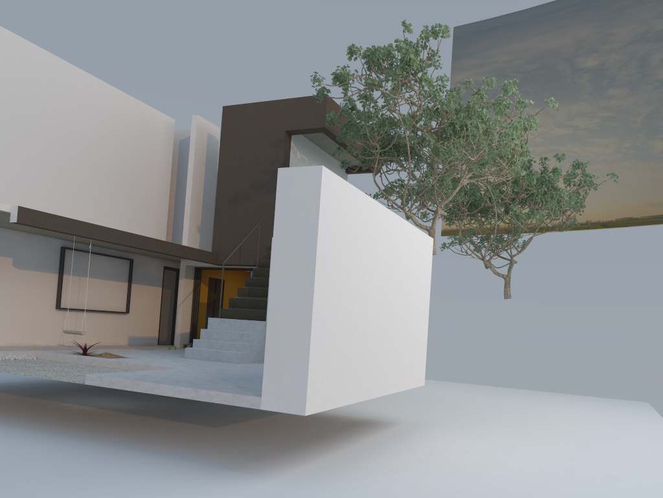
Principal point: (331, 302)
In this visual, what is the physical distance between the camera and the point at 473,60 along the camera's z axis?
23.5m

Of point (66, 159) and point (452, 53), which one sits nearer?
point (66, 159)

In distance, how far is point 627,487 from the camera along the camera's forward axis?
237 inches

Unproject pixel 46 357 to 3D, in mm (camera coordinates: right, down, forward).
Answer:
(-4521, 863, 9062)

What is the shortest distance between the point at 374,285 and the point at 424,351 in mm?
2583

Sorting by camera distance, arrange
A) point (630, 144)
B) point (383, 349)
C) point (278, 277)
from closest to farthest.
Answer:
point (278, 277), point (383, 349), point (630, 144)

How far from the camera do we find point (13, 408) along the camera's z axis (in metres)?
8.18

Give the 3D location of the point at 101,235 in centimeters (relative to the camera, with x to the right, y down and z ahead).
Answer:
(-411, -120, 1021)

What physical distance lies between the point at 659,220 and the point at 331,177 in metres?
17.0

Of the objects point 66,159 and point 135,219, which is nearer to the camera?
point 66,159

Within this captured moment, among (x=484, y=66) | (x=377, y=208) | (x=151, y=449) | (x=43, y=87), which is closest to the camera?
(x=151, y=449)

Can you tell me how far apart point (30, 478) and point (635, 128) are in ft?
68.4

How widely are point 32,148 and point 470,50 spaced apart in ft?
61.1

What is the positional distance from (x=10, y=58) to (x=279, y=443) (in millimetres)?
8916

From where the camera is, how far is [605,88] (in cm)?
2029

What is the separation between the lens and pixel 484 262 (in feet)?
55.7

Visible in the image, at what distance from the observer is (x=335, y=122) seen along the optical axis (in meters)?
12.9

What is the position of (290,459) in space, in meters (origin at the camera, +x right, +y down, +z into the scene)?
(-0.45, 1.71, 6.28)

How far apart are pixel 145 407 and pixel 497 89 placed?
64.6 feet

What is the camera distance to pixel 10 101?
34.8 feet

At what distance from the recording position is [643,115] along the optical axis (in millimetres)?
19293

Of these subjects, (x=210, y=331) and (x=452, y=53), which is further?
(x=452, y=53)

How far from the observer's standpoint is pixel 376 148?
37.4 feet
